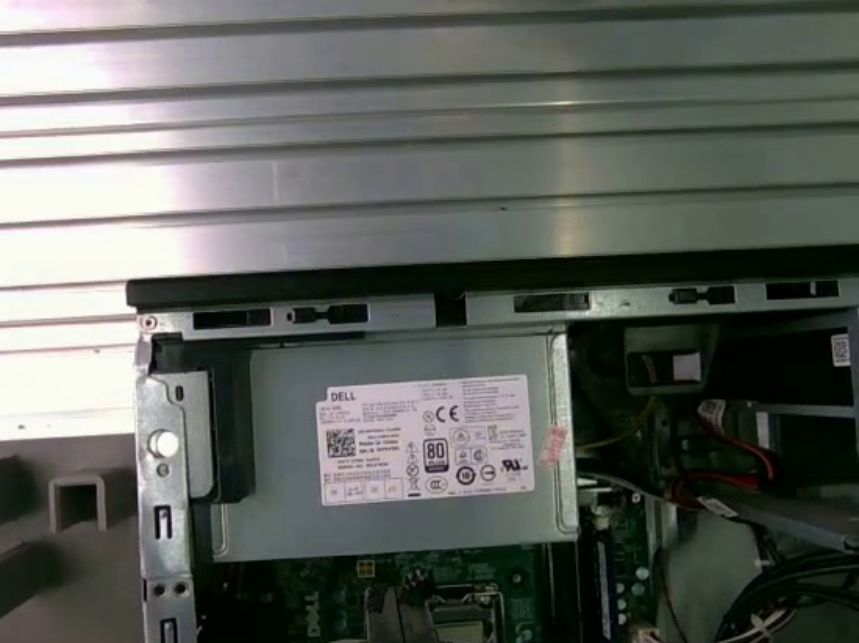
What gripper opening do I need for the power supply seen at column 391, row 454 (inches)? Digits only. 3.0
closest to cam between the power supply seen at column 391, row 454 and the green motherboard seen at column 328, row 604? power supply
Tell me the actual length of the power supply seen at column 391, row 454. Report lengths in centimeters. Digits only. 11.0
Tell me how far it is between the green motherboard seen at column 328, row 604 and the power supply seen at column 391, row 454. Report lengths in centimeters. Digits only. 17.6
